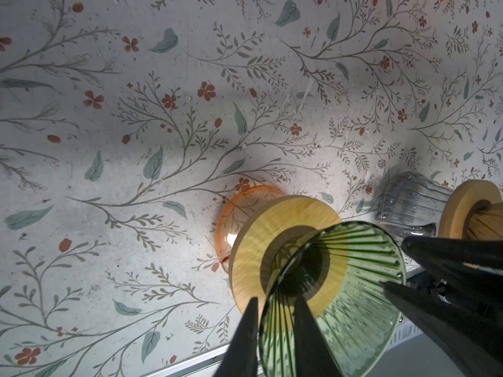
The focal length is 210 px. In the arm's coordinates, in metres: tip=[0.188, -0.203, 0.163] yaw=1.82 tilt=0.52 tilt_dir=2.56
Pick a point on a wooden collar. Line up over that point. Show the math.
Wooden collar: pixel (268, 228)
Going straight down, the gripper lands at: (242, 259)
Gap right in the picture ≈ 0.019 m
Gap up in the picture ≈ 0.018 m
Picture right, in the arm's axes = (cos(yaw), sin(yaw)) = (cos(1.82), sin(1.82)) = (-0.247, 0.969)
Picture up, in the arm's axes = (-sin(yaw), cos(yaw)) = (-0.969, -0.247)
Move = gap right × picture right + gap up × picture up = 0.019 × (-0.247, 0.969) + 0.018 × (-0.969, -0.247) = (-0.022, 0.014) m
Goal = tip + move = (0.188, -0.203) + (-0.022, 0.014) = (0.166, -0.189) m
Length of the move = √((-0.022)² + 0.014²) = 0.026 m
Already lined up (within 0.02 m)? 0.026 ≥ 0.02, so no
